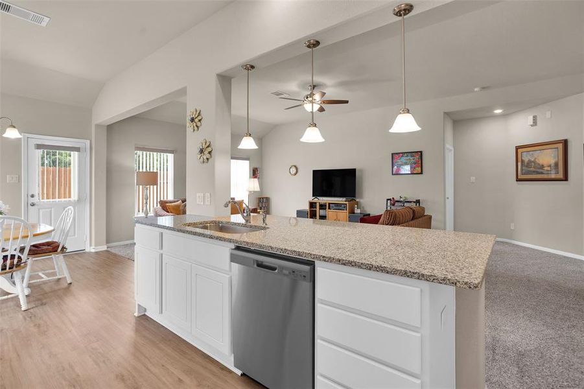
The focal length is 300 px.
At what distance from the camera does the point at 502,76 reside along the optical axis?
14.3 ft

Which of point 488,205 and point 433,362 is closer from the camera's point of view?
point 433,362

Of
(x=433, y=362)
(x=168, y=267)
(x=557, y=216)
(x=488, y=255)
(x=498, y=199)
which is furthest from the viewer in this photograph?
(x=498, y=199)

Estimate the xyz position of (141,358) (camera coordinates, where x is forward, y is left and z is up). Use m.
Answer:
(2.03, 1.03, -1.12)

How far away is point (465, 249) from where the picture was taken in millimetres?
1428

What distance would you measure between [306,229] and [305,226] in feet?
0.51

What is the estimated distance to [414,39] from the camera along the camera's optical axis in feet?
10.7

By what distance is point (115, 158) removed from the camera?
571cm

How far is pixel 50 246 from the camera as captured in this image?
11.4ft

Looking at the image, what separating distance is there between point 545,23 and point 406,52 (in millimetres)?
1315

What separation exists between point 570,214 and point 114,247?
7.95m

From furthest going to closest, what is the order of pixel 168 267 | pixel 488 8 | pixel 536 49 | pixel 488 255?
1. pixel 536 49
2. pixel 488 8
3. pixel 168 267
4. pixel 488 255

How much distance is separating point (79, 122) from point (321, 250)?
18.8 feet

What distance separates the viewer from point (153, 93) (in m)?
3.80

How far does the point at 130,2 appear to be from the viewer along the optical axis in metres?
2.84

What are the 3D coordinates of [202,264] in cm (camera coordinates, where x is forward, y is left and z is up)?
(198, 60, -47)

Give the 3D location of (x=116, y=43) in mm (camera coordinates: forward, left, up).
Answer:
(3613, 2143, 1847)

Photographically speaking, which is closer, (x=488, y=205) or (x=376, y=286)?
(x=376, y=286)

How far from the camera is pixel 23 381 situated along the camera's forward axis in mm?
1780

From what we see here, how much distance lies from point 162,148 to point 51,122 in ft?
6.14

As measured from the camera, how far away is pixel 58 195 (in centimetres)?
509

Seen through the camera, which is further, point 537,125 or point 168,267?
point 537,125

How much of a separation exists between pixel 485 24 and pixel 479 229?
14.9 ft
